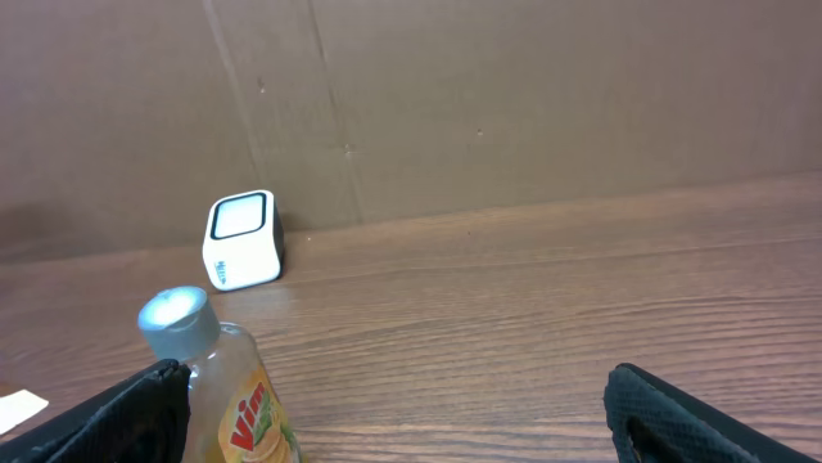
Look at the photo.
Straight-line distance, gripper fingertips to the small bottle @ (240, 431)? 159 millimetres
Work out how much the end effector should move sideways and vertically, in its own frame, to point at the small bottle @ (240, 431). 85 millimetres to the left, then 110 millimetres down
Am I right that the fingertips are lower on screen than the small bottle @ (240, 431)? no
